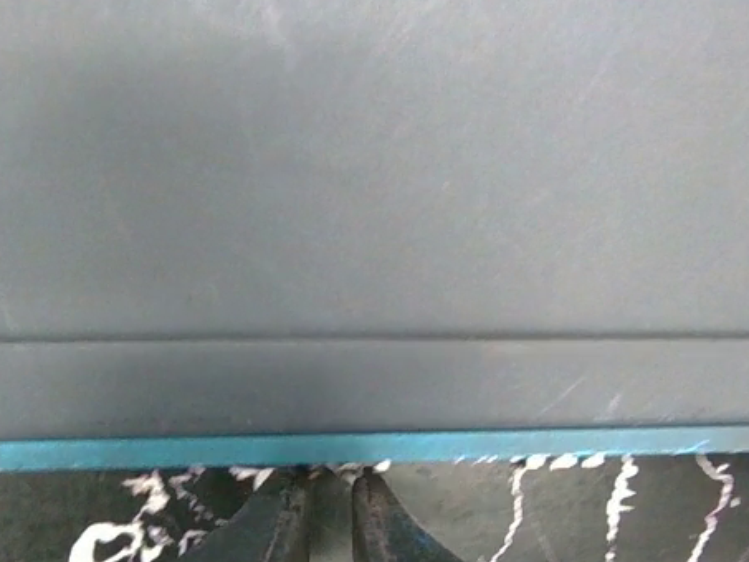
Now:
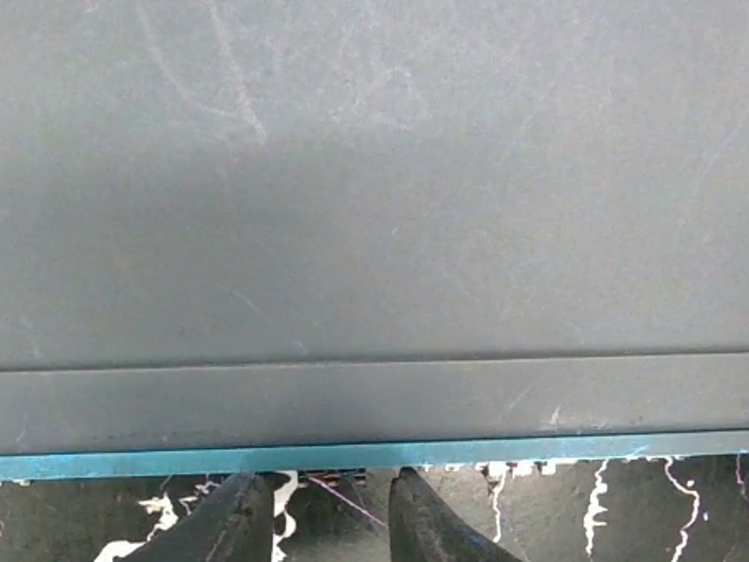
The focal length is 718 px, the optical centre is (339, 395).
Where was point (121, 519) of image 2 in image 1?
[103, 499]
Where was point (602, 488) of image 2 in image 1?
[630, 472]
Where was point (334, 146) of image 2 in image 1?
[379, 78]
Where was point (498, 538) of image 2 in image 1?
[515, 523]
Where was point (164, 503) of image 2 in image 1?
[152, 482]
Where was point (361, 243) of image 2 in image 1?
[404, 200]
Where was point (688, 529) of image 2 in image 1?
[715, 516]
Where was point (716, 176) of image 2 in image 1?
out of view
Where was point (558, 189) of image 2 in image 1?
[639, 142]
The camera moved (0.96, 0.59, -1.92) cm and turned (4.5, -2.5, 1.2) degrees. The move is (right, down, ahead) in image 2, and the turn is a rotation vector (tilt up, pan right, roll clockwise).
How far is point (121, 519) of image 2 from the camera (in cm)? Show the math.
Same point in image 1: (103, 499)
Lens distortion: small
With the camera's turn undone = (103, 499) rotated by (-4.5, 2.5, -1.2) degrees = (137, 560)
Parallax in y = 560 − 519 = 41 px
Pixels from centre = 560 − 395 = 165 px
Depth = (focal length × move down − pixels from centre × move ahead) ÷ parallax = (718 × 0.59 − 165 × (-1.92)) ÷ 41 = (423.62 − (-316.8)) ÷ 41 = 740.42 ÷ 41 = 18.1 cm
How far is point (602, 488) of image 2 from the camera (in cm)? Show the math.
Same point in image 1: (630, 472)
Lens distortion: small
With the camera's turn undone = (630, 472) rotated by (-4.5, 2.5, -1.2) degrees = (673, 525)
Parallax in x = 673 − 602 = 71 px
Pixels from centre = 673 − 339 = 334 px
Depth = (focal length × move right − pixels from centre × move ahead) ÷ parallax = (718 × 0.96 − 334 × (-1.92)) ÷ 71 = (689.28 − (-641.28)) ÷ 71 = 1330.56 ÷ 71 = 18.7 cm
